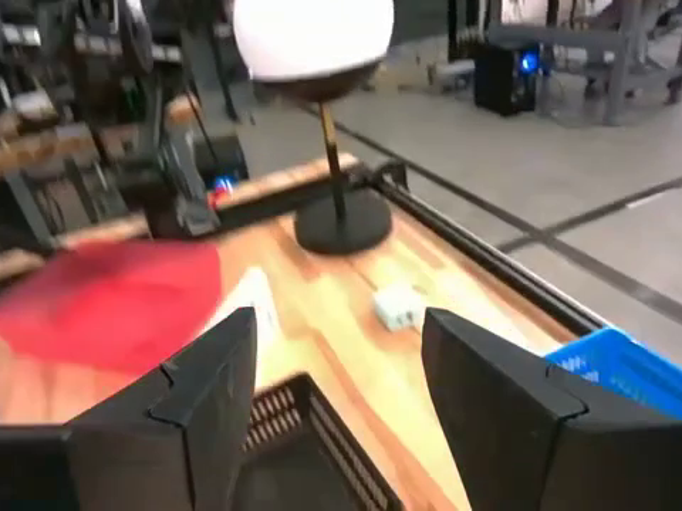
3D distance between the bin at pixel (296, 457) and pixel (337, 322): 0.2 meters
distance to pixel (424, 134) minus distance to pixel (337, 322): 3.1 meters
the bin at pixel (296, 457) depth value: 0.4 meters
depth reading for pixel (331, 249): 0.7 meters
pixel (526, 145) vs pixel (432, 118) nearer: Pixel (526, 145)
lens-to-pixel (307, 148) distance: 3.7 meters
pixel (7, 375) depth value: 0.5 meters
